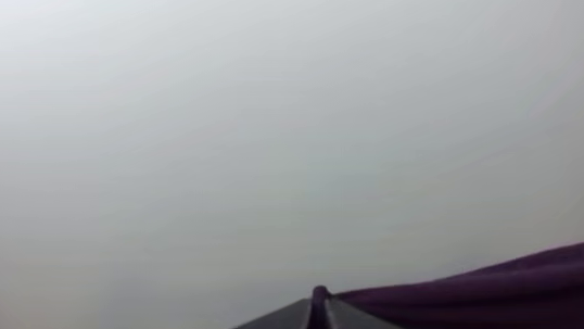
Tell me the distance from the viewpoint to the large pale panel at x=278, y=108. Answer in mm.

roughly 602 mm

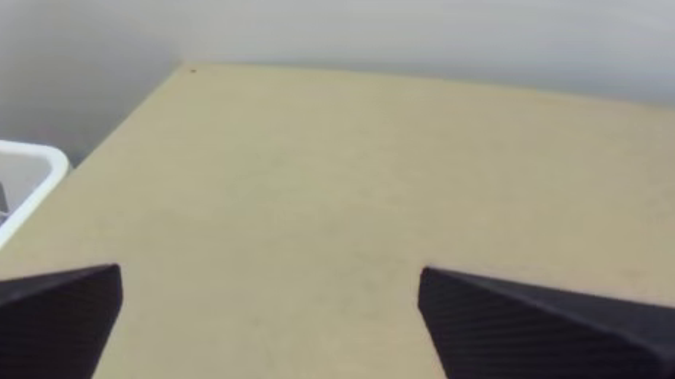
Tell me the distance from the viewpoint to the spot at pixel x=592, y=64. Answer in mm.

roughly 567 mm

